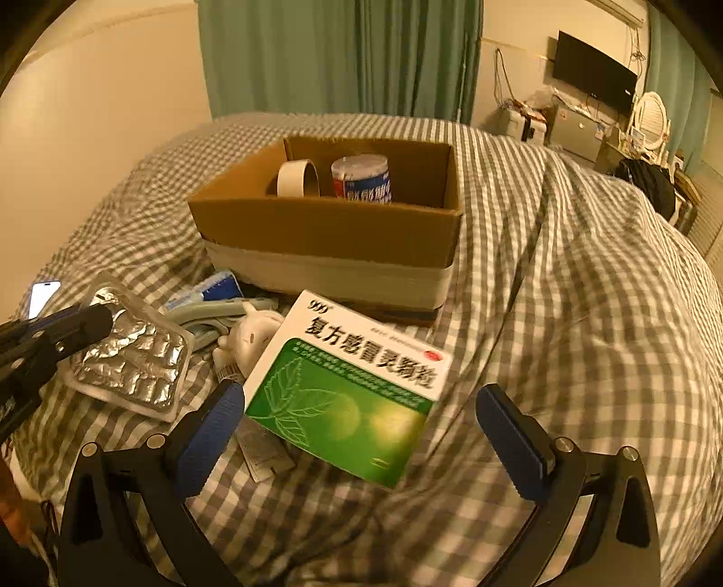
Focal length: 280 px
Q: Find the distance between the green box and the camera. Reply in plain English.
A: I'd estimate 12.9 centimeters.
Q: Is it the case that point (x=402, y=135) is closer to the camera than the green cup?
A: I don't see a green cup.
